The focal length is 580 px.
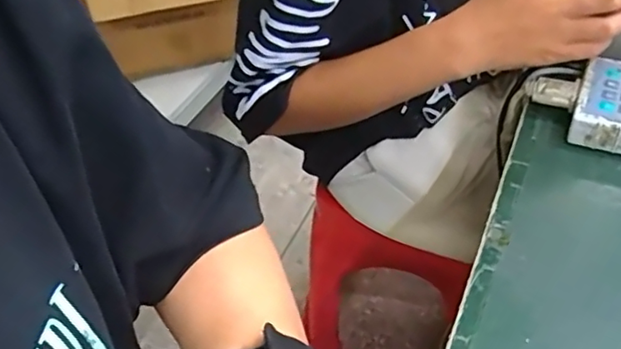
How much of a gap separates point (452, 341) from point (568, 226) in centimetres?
12.7

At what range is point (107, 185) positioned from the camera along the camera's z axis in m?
0.28

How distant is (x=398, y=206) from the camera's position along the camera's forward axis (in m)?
0.71

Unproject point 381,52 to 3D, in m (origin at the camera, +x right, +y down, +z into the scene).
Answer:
(0.069, -0.113, 0.550)

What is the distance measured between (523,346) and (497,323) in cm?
2.1

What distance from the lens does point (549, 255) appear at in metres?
0.37

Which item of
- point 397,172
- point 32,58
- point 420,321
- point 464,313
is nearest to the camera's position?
point 32,58

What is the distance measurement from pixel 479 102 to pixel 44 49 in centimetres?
59.6

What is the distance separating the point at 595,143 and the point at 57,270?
1.259 ft

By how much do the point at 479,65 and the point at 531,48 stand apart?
0.147 feet

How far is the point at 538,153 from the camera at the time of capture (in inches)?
17.68

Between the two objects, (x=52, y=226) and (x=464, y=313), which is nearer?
(x=52, y=226)

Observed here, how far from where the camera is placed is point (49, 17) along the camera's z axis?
24.5 centimetres

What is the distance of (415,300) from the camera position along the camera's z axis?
1170 mm

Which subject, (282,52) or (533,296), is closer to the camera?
(533,296)

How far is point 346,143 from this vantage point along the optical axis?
0.74m

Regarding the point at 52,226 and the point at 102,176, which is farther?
the point at 102,176

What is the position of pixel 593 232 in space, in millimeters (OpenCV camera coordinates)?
(199, 41, 381)

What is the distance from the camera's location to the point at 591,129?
43.1cm

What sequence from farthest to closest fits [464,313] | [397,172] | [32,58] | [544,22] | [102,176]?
1. [397,172]
2. [544,22]
3. [464,313]
4. [102,176]
5. [32,58]

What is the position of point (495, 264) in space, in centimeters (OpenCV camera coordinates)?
(12.7, 6.1, 37.7)

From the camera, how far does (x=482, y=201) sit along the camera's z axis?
654 millimetres

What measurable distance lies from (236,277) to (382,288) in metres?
0.95
